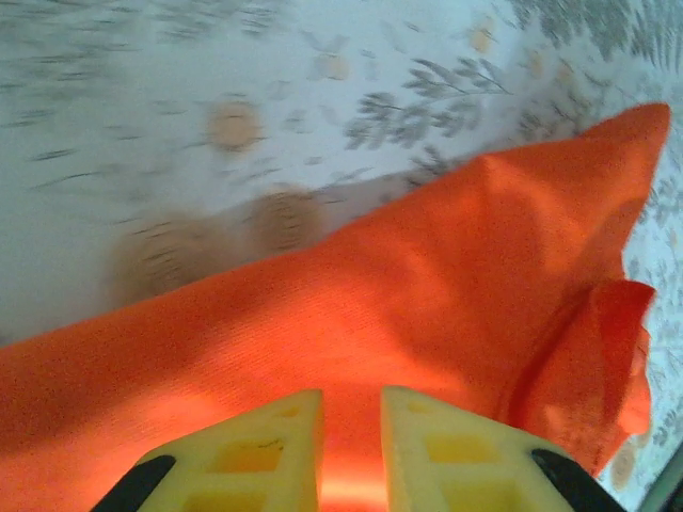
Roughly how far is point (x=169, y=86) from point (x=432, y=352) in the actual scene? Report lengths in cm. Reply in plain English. In the real scene, point (x=169, y=86) and point (x=432, y=352) are separated by 12.9 cm, point to point.
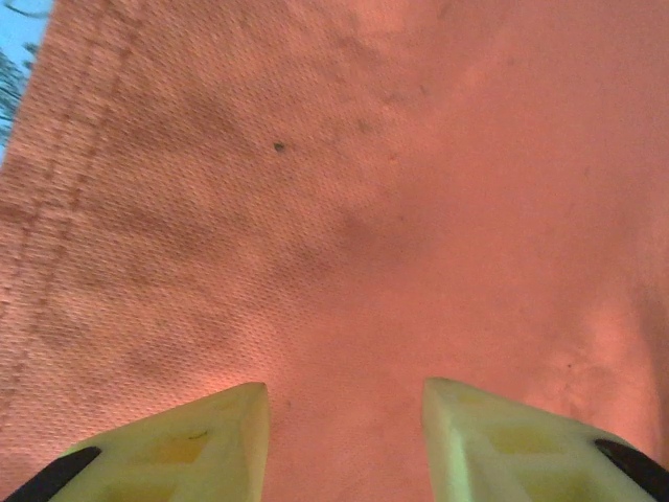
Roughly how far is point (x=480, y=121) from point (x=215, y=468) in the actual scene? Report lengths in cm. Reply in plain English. In the real scene, point (x=480, y=121) and point (x=215, y=468) are separated by 13.3 cm, point to point.
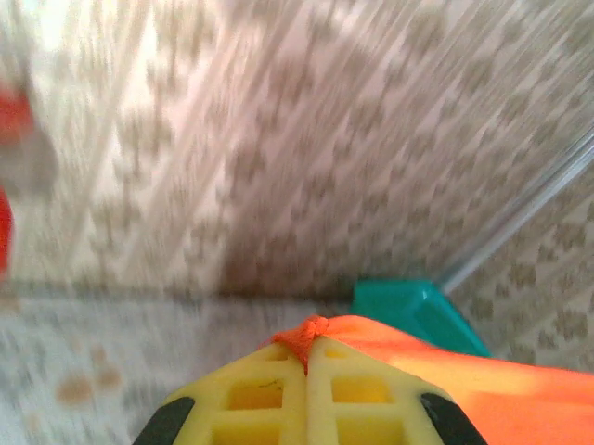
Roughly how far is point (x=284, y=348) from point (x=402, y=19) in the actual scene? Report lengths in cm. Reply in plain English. In the real scene, point (x=284, y=348) and point (x=402, y=19) are separated by 49.3 cm, point to point.
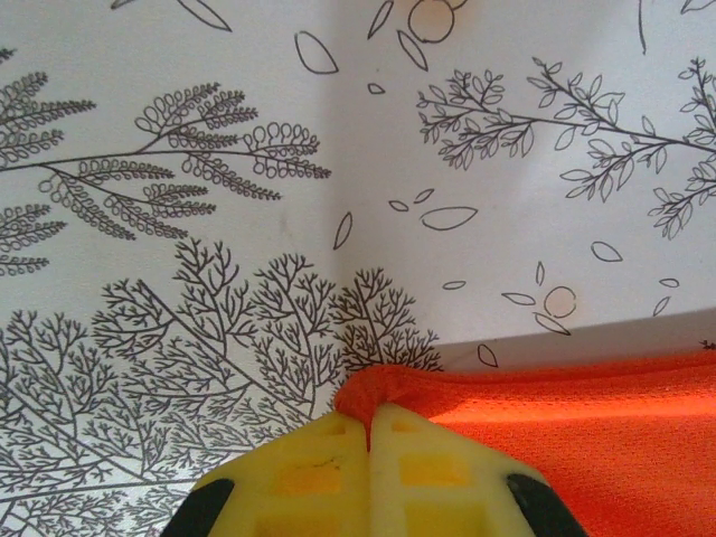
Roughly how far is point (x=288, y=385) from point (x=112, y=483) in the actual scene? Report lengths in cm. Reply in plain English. In the real scene, point (x=288, y=385) and point (x=112, y=483) are separated by 4.3 cm, point to point.
